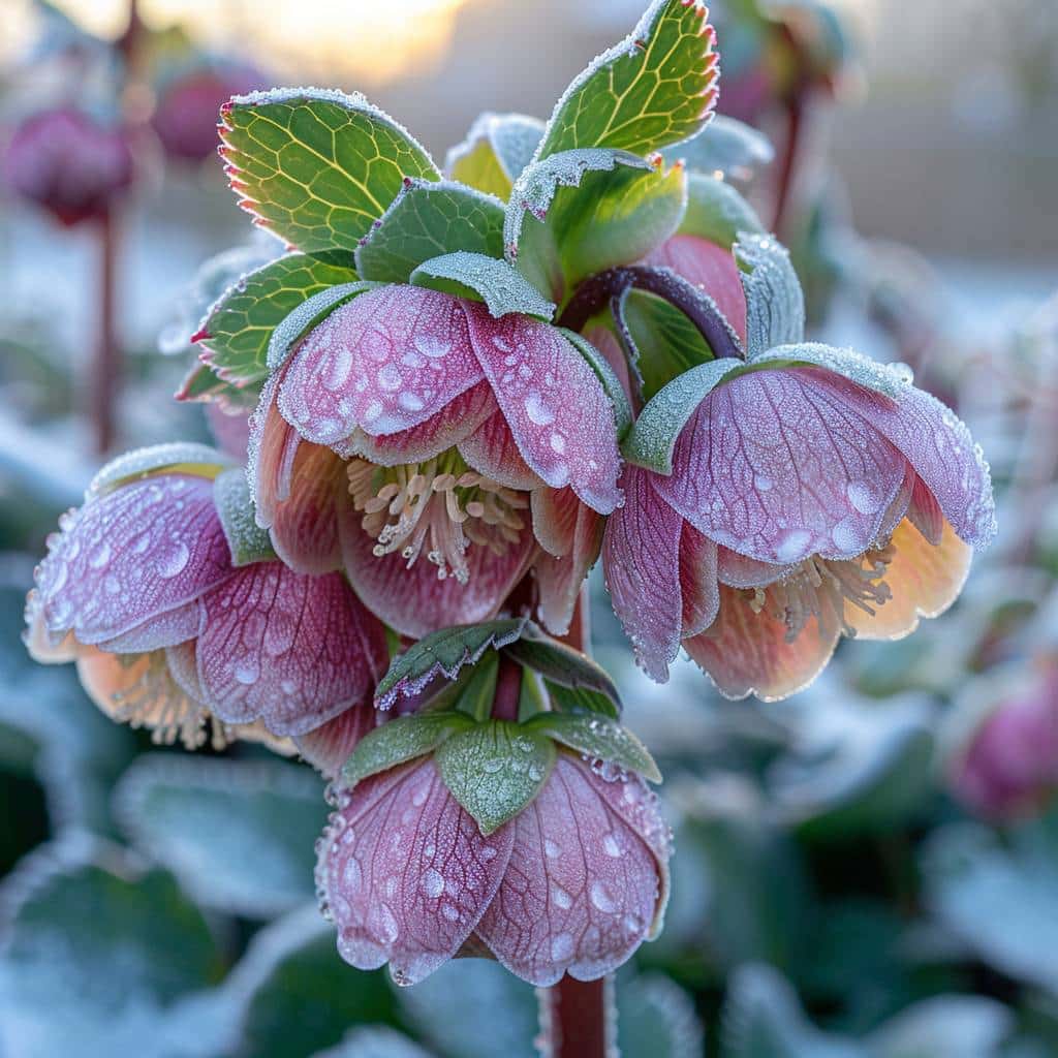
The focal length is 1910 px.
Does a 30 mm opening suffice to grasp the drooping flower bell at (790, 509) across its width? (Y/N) N
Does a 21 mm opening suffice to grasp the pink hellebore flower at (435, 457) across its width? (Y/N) N
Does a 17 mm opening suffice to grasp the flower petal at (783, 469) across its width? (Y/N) N
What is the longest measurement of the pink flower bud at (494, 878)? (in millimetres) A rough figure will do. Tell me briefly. 49 mm.
